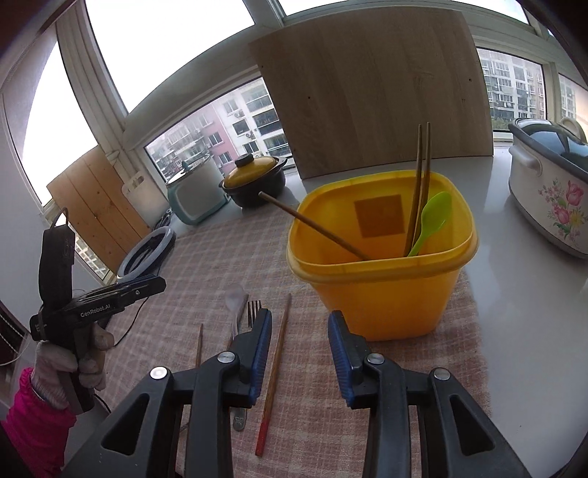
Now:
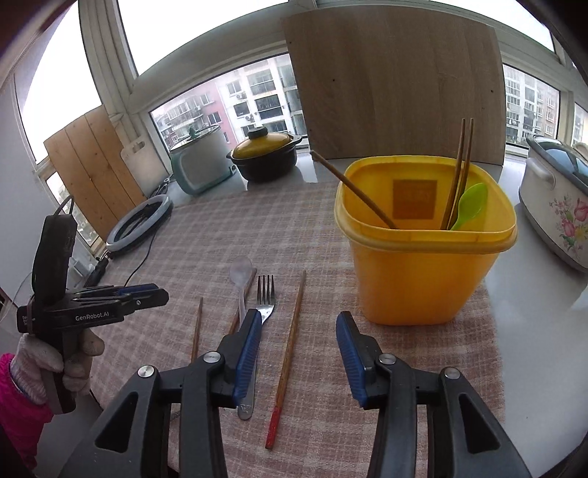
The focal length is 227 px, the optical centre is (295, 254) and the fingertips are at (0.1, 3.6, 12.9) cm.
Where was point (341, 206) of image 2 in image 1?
[291, 248]
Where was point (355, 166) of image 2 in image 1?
[312, 196]
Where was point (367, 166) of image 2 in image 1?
[323, 194]
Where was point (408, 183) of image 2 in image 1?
[370, 202]
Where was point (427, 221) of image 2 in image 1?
[397, 236]
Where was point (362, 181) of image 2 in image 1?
[323, 208]
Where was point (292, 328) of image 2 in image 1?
[278, 348]
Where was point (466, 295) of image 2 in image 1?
[440, 309]
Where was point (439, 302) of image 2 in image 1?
[412, 316]
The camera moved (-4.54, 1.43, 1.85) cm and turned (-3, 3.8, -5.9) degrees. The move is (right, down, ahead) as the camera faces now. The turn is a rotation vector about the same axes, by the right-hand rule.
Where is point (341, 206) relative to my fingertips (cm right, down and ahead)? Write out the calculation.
Same point in image 1: (291, 248)
Lens distortion: small
Without the rotation = (291, 248) rotated by (3, -3.8, 5.9) degrees = (277, 235)
Parallax in x = 277 − 341 = -64 px
Pixels from centre = 277 − 295 = -18 px
Depth = (focal length × move right − pixels from centre × move ahead) / parallax = (227 × (-4.54) − (-18) × 1.85) / (-64) = (-1030.58 − (-33.3)) / (-64) = -997.28 / (-64) = 15.6 cm
Right of the camera = (x − centre x) × depth / focal length = (341 − 295) × 15.6 / 227 = 3.2 cm
Down from the camera = (y − centre y) × depth / focal length = (206 − 254) × 15.6 / 227 = -3.3 cm
Offset = (right, down, depth) − fingertips = (3.2, -3.3, 15.6) − (0.1, 3.6, 12.9) = (3.1, -6.9, 2.7) cm
Would the fingertips close on that exact spot? no
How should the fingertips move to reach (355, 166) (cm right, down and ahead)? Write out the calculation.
Same point in image 1: (312, 196)
Lens distortion: too large to triangulate
Depth by eye ≈ 18.7 cm
Right of the camera ≈ 5.3 cm
Down from the camera ≈ -7.9 cm
Offset = (right, down, depth) − fingertips = (5.3, -7.9, 18.7) − (0.1, 3.6, 12.9) = (5.2, -11.5, 5.8) cm
Would the fingertips close on that exact spot? no
